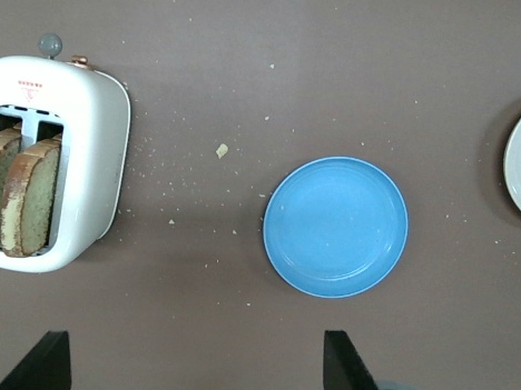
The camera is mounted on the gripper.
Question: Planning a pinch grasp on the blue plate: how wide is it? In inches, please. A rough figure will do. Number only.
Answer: 8

